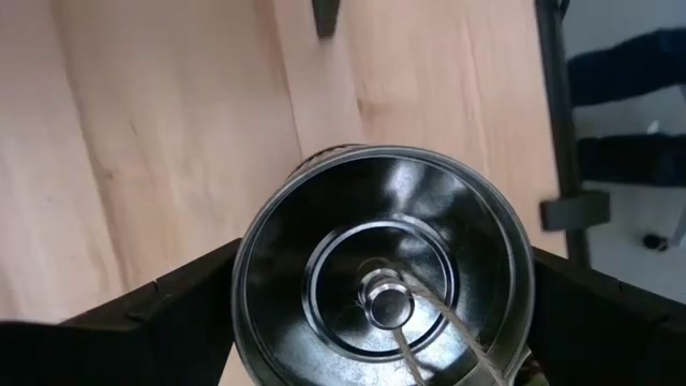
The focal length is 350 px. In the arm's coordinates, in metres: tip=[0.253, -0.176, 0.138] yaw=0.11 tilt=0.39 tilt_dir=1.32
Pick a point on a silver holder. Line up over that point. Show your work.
Silver holder: pixel (383, 284)
Where the gripper would land: (377, 256)
Offset right in the picture ≈ -0.006 m
Offset up in the picture ≈ -0.002 m
Picture right, in the arm's axes = (cos(yaw), sin(yaw)) = (cos(0.11), sin(0.11)) = (0.994, 0.110)
Picture up, in the arm's axes = (-sin(yaw), cos(yaw)) = (-0.110, 0.994)
Move = offset right × picture right + offset up × picture up = -0.006 × (0.994, 0.110) + (-0.002) × (-0.110, 0.994) = (-0.006, -0.003) m
Goal = tip + move = (0.253, -0.176) + (-0.006, -0.003) = (0.247, -0.179) m
Length of the move = √((-0.006)² + (-0.003)²) = 0.007 m
Already lined up (within 0.02 m)? 0.007 < 0.02, so yes
